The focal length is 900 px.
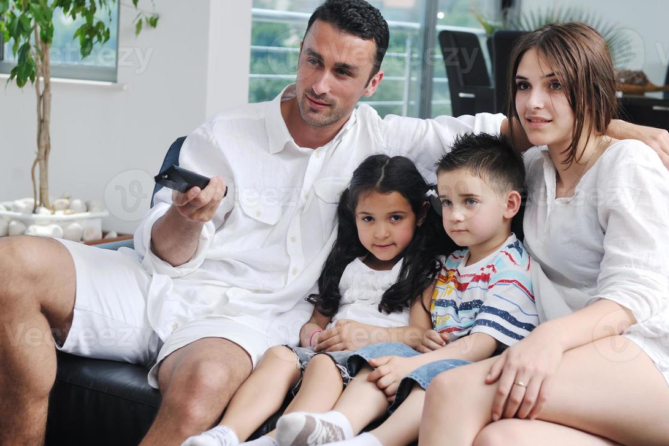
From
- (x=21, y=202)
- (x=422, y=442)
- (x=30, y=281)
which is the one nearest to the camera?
(x=422, y=442)

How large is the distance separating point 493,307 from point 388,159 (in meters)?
0.39

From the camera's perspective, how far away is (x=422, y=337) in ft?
5.44

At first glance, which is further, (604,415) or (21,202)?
(21,202)

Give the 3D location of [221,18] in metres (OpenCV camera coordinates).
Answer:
(-0.42, -0.75, 3.29)

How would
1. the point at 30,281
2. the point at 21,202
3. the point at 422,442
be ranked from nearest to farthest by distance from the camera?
the point at 422,442
the point at 30,281
the point at 21,202

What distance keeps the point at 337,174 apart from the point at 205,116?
1.52 metres

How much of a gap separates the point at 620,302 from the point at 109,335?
920 mm

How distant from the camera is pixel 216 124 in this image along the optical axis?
1898 mm

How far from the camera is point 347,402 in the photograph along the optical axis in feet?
4.73

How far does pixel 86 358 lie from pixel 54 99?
217cm

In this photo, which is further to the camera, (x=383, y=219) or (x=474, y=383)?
(x=383, y=219)

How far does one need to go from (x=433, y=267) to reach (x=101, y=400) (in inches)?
25.9

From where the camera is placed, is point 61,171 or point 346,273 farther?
point 61,171

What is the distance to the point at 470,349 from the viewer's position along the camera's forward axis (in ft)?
5.05

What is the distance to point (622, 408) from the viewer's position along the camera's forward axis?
1303 mm

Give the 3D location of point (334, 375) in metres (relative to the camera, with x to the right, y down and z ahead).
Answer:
(0.00, 0.26, 1.52)

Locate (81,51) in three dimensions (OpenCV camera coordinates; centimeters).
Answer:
(-87, -59, 309)

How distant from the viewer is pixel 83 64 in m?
3.70

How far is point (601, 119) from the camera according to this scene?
61.8 inches

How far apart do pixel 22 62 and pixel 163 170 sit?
132cm

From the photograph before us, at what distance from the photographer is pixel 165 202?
185cm

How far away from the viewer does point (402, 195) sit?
1746 millimetres
